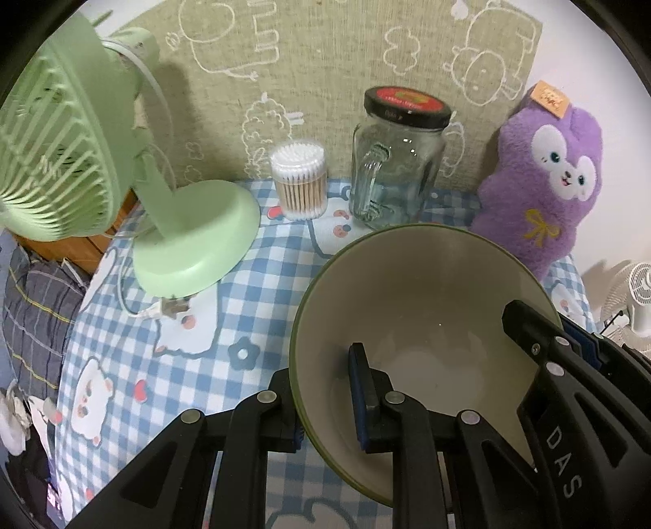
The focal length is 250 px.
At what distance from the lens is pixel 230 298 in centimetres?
22.1

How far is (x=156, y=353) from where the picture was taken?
0.631 feet

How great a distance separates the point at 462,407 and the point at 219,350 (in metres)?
0.19

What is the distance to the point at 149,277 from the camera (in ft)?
0.72

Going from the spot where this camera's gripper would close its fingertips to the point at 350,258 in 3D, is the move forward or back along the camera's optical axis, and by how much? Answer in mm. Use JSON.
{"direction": "back", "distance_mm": 19}

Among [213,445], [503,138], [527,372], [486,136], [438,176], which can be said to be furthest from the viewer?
[438,176]

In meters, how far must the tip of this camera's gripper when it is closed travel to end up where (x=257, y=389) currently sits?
0.09

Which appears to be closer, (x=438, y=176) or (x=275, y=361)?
(x=275, y=361)

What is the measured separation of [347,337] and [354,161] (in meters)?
0.15

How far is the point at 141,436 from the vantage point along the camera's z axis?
0.15m

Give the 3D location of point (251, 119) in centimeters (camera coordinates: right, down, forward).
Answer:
(-8.8, -18.9, 23.2)

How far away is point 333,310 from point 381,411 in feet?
0.16

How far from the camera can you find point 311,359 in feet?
0.30

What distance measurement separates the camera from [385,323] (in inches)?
5.41

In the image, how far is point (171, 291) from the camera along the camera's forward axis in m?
0.22

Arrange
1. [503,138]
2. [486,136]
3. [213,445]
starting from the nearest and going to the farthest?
[213,445], [503,138], [486,136]

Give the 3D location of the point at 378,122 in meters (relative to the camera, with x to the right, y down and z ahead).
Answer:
(0.038, -0.122, 0.157)

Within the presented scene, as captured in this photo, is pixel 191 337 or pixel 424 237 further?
pixel 191 337

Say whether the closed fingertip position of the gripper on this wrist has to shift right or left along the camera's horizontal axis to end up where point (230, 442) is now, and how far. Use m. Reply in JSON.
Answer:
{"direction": "left", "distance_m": 0.026}

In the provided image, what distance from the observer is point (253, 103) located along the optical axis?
21.4 centimetres

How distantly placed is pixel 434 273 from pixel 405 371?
58 millimetres

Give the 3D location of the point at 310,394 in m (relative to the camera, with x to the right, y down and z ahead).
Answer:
(-0.006, 0.038, 0.081)

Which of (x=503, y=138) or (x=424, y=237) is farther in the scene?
(x=503, y=138)

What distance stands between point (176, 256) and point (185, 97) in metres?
0.19

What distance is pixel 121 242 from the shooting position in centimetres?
26.4

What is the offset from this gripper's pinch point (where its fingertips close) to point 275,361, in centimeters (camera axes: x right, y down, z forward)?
(-4.3, 2.8, 6.3)

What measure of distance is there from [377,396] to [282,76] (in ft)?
0.92
